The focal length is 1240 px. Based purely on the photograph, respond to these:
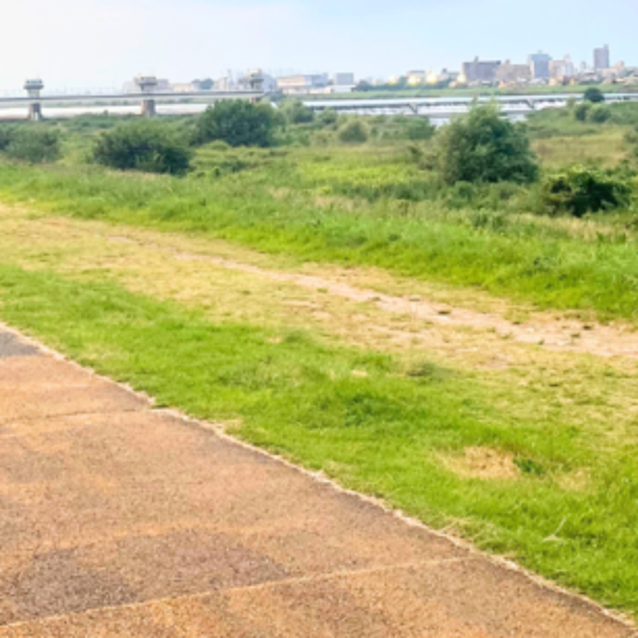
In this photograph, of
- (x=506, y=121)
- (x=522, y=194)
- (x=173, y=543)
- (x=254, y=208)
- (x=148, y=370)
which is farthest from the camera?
(x=506, y=121)

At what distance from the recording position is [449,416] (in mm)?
8744

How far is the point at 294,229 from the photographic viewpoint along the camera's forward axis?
773 inches

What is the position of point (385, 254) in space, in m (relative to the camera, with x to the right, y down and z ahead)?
(0.91, -0.91, 17.46)

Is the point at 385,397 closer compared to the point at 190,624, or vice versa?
the point at 190,624

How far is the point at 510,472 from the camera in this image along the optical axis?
749 cm

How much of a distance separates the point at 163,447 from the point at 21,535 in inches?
67.9

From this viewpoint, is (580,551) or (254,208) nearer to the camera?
(580,551)

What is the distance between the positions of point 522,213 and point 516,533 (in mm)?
20443

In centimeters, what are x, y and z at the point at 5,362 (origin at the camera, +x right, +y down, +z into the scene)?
(-263, 37, 1025)

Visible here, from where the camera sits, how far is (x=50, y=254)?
1819 centimetres

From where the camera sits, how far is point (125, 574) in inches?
224

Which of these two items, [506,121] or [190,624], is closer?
[190,624]

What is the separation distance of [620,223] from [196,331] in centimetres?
1209

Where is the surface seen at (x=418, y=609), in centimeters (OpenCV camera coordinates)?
(41, 121, 539)

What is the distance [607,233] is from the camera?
1891cm

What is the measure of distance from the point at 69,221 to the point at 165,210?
6.13 feet

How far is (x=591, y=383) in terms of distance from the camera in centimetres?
1024

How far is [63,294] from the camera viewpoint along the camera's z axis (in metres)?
13.9

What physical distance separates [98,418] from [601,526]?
3.55m

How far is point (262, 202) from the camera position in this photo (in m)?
24.6

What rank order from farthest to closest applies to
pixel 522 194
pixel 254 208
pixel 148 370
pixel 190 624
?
1. pixel 522 194
2. pixel 254 208
3. pixel 148 370
4. pixel 190 624

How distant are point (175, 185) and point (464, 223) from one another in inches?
433
